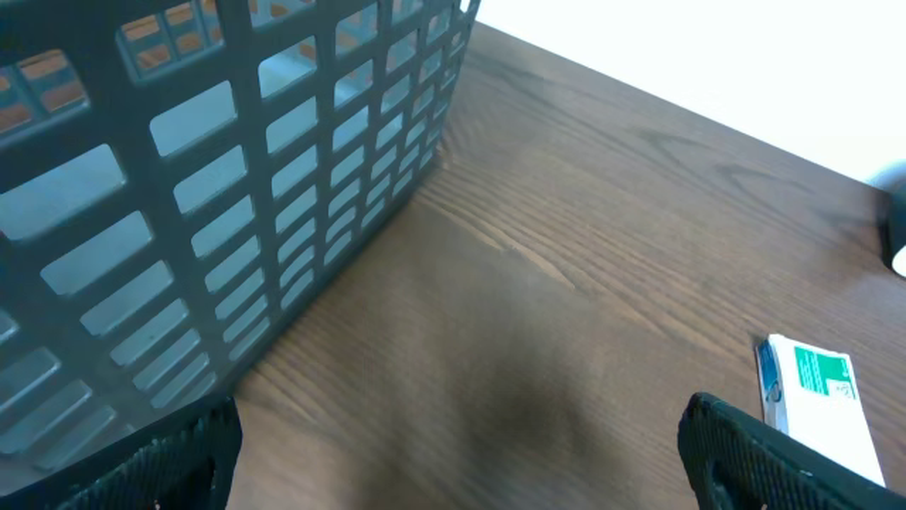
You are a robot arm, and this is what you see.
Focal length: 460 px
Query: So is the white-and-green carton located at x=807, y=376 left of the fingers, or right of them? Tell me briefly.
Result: Right, no doubt.
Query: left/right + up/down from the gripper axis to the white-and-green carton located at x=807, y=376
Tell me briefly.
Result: It's 9.2 in right and 5.3 in down.
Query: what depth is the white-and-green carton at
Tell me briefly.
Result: 12.0 in, roughly.
